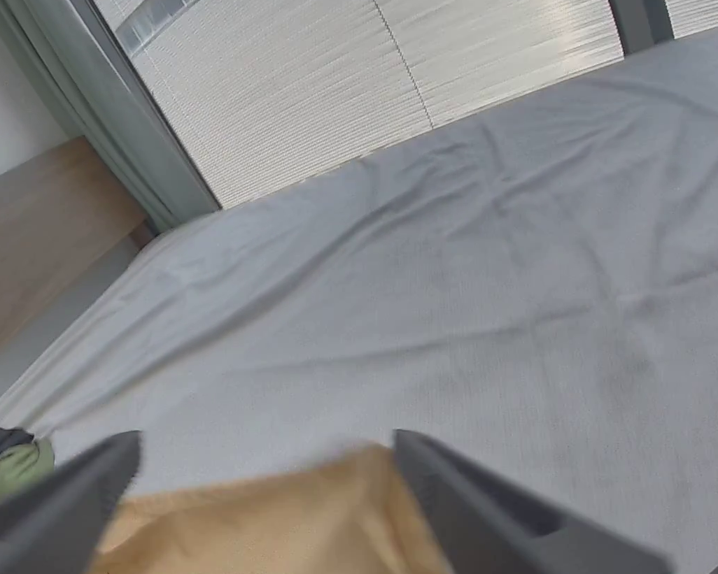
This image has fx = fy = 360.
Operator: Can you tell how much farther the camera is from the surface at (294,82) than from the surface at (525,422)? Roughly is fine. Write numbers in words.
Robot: Twenty-seven inches
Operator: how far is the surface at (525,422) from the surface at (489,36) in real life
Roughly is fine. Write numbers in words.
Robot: Thirty-six inches
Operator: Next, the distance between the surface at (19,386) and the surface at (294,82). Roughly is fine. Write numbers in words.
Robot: Forty-two inches
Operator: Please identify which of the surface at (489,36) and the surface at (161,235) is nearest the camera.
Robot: The surface at (489,36)
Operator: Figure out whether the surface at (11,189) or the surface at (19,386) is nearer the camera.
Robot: The surface at (19,386)
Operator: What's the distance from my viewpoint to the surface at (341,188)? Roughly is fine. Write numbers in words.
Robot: Twenty-nine inches
